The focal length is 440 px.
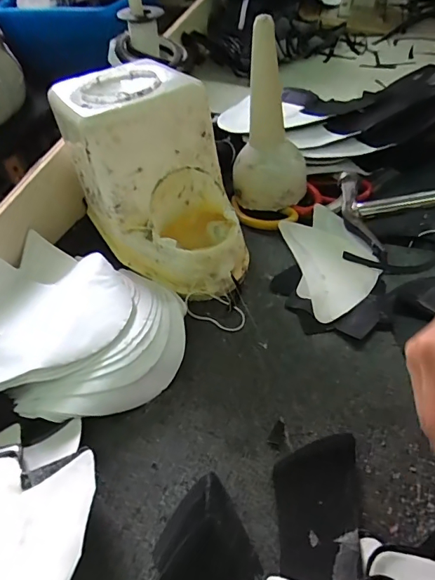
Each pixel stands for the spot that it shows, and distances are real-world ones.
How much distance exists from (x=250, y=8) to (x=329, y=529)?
0.970m

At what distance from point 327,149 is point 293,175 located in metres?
0.089

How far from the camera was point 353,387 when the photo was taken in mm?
371

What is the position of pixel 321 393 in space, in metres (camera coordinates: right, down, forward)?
(0.087, 0.086, 0.369)

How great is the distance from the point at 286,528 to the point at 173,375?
0.496ft

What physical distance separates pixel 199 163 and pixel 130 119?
0.086m

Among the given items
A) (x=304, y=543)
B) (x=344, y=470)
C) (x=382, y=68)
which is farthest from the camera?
(x=382, y=68)

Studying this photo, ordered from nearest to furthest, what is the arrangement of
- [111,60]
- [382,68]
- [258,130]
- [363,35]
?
1. [258,130]
2. [111,60]
3. [382,68]
4. [363,35]

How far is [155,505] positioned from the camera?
320 millimetres

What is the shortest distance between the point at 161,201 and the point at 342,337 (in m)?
0.219

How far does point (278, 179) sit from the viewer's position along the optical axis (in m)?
0.522

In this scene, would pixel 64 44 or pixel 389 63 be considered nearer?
pixel 389 63

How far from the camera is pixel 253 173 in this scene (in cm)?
52.0

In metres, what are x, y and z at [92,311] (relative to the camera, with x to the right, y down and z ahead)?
(-0.113, 0.019, 0.401)

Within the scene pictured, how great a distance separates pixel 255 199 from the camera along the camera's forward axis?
53.3 cm

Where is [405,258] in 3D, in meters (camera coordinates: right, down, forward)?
(0.197, -0.033, 0.465)

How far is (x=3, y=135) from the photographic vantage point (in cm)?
146.4

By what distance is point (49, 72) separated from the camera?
1.742 meters

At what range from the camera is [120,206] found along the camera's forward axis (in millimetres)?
458

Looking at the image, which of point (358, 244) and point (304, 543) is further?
point (358, 244)

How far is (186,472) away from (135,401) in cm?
7.3

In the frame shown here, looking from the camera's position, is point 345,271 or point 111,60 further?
point 111,60

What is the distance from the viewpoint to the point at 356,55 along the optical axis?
2.744ft
